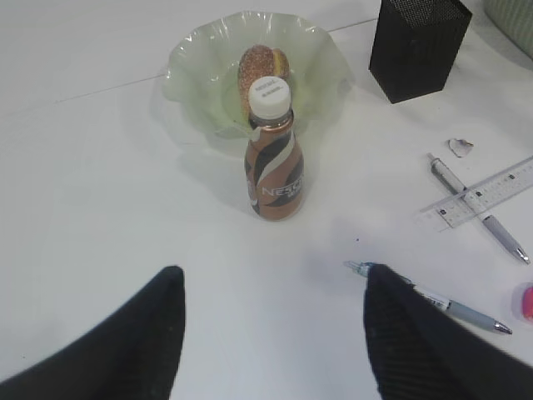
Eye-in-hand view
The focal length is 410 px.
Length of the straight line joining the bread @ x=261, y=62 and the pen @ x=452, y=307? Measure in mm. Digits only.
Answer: 323
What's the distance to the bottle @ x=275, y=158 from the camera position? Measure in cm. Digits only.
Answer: 35.1
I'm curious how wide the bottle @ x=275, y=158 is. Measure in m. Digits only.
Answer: 0.047
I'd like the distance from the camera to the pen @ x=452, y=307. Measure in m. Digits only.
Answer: 0.369
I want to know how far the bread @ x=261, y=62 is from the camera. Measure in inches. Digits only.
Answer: 18.7
